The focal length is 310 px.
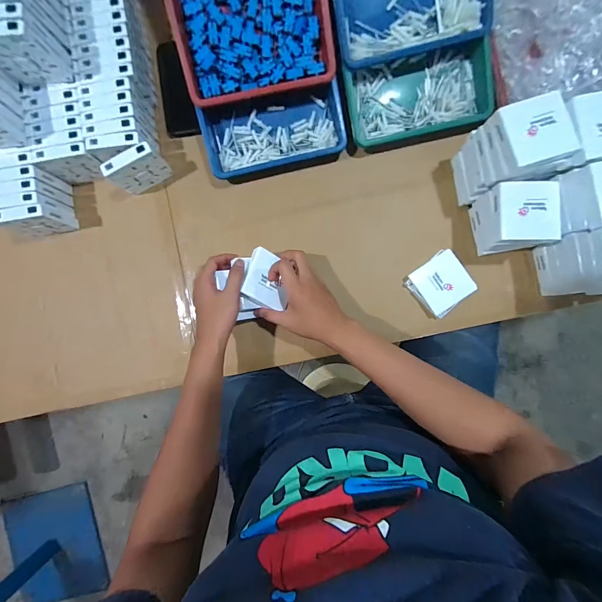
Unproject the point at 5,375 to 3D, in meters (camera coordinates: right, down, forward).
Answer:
(-0.675, 0.170, 0.716)

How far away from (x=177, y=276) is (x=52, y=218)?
0.705 ft

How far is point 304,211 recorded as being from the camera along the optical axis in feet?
2.000

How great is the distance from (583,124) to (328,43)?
376 millimetres

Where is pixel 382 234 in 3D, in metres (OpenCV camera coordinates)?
(0.157, -0.127, 0.604)

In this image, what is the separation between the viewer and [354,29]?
50.5 centimetres

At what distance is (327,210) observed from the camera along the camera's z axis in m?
0.608

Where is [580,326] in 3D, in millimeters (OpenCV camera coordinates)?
(1043, 95, 1169)

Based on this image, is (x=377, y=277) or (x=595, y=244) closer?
(x=595, y=244)

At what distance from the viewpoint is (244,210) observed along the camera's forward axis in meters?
0.586

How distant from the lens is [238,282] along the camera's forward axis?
0.488 m

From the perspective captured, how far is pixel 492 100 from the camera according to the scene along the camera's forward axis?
1.701ft

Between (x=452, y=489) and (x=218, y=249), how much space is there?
500 millimetres

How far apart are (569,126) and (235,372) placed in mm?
609

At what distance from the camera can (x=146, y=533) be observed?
0.364 m

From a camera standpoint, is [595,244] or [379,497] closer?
[379,497]

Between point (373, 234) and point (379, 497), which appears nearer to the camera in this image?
point (379, 497)

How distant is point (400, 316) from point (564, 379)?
1.099m

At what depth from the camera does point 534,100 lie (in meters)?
0.413

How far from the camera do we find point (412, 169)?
1.857ft

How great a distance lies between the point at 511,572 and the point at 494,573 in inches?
0.41

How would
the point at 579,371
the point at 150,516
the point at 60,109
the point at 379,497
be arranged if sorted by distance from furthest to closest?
the point at 579,371
the point at 60,109
the point at 150,516
the point at 379,497

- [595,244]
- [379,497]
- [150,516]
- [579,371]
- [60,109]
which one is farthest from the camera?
[579,371]
